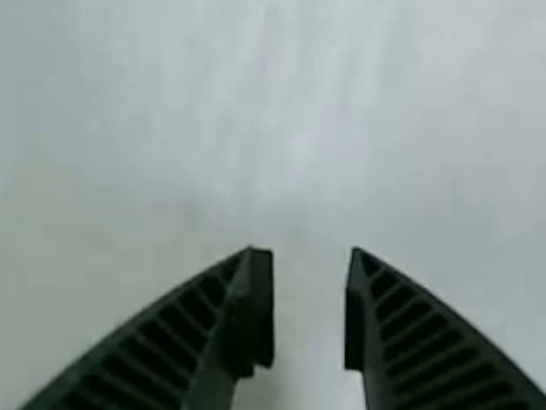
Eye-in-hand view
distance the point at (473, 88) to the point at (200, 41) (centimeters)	5.8
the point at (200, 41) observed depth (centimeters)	16.8
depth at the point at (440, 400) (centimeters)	9.4
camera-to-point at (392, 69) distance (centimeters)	15.8
